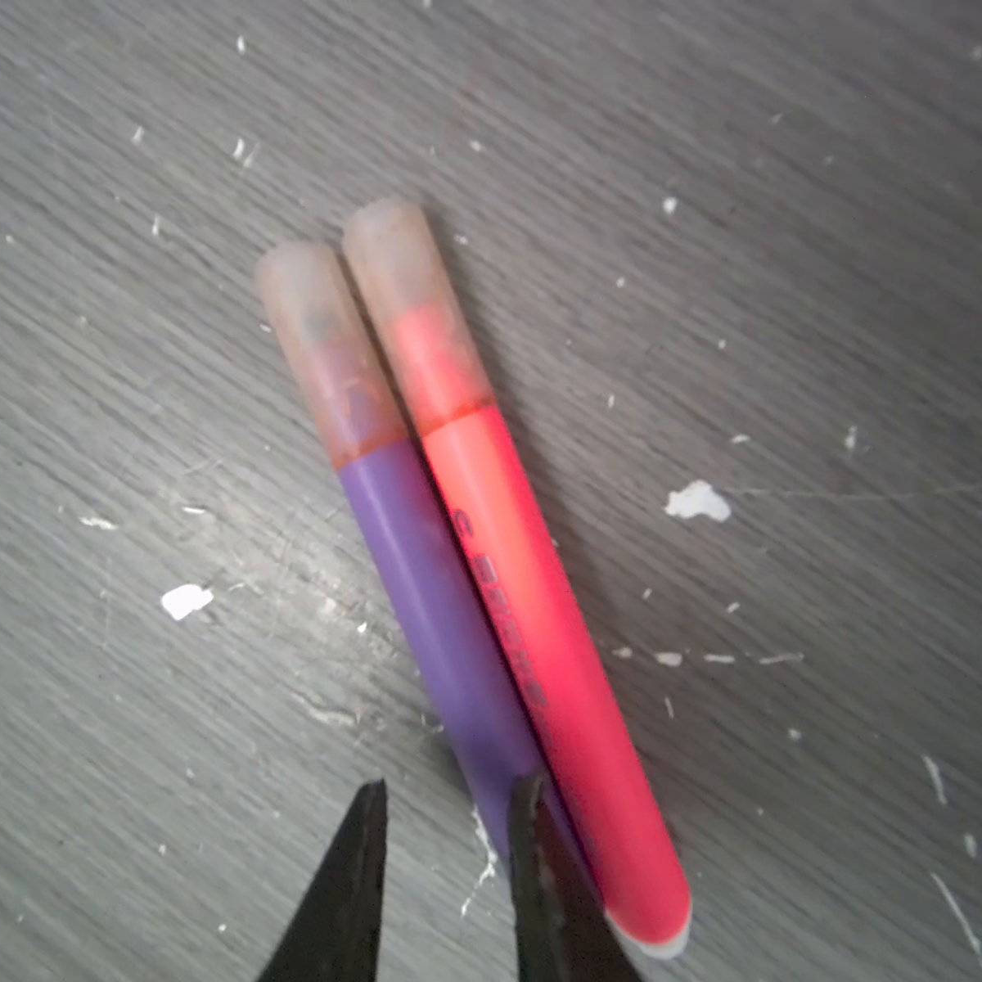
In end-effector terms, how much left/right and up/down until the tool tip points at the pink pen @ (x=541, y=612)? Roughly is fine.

right by 1 in, up by 1 in

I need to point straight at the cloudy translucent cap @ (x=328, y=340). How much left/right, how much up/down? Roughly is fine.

left by 1 in, up by 3 in

